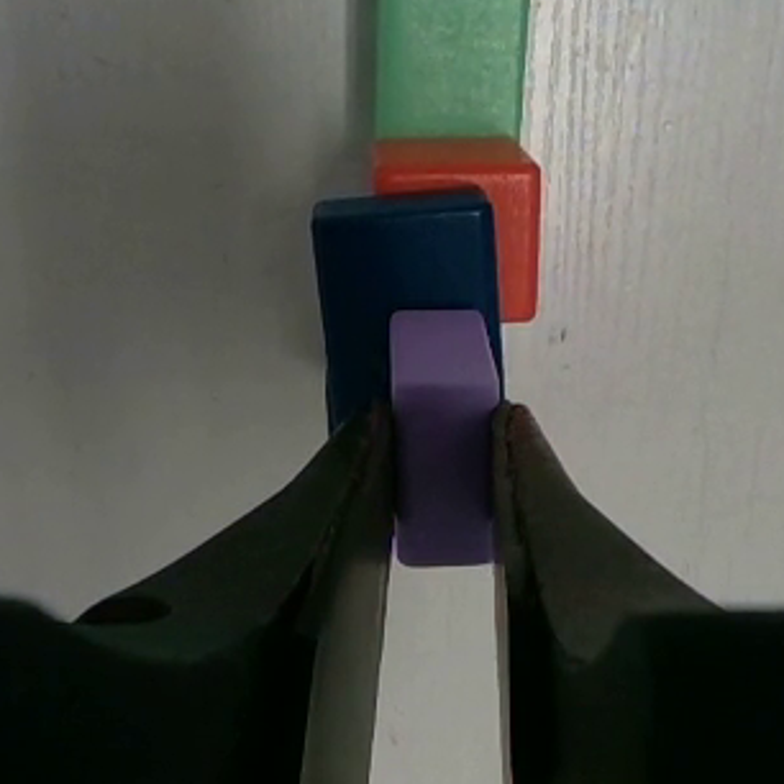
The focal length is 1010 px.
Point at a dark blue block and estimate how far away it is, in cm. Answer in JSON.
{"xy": [390, 252], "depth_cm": 16.4}
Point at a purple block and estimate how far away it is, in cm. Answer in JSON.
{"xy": [447, 380], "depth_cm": 14.0}
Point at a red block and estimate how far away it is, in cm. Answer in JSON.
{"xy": [498, 167], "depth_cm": 17.9}
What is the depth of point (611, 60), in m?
0.231
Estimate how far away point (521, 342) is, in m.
0.251
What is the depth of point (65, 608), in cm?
26.0
